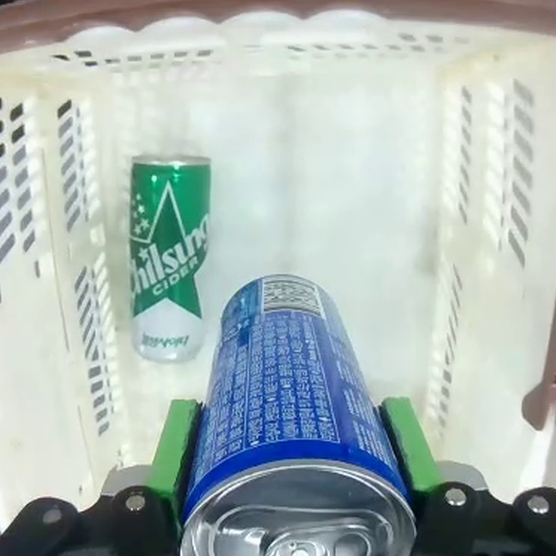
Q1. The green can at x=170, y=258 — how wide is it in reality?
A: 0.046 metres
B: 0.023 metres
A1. A

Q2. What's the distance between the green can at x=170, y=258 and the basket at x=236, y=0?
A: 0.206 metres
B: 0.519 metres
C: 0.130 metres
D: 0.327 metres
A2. A

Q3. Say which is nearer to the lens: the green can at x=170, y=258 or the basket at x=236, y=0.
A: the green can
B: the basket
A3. B

